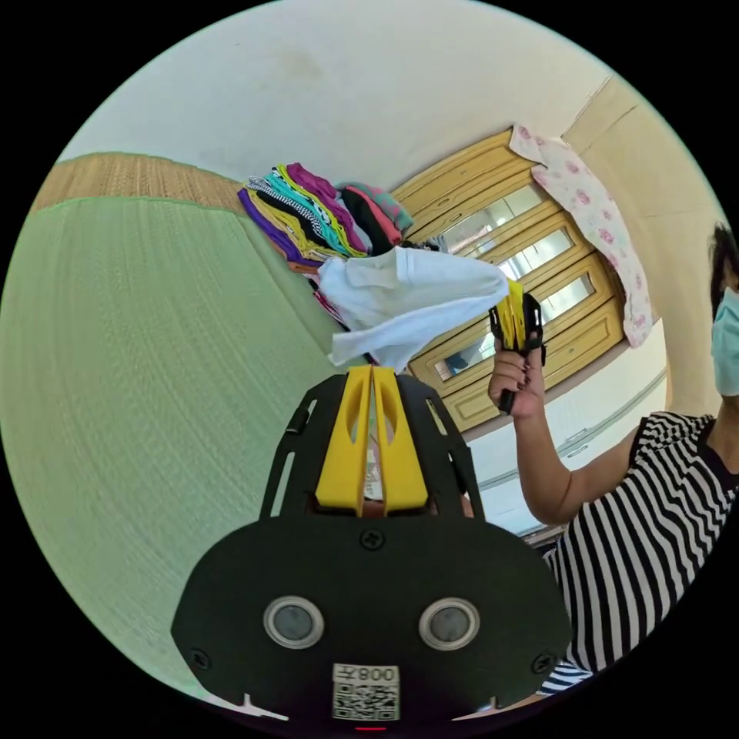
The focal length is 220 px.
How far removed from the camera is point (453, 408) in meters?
2.453
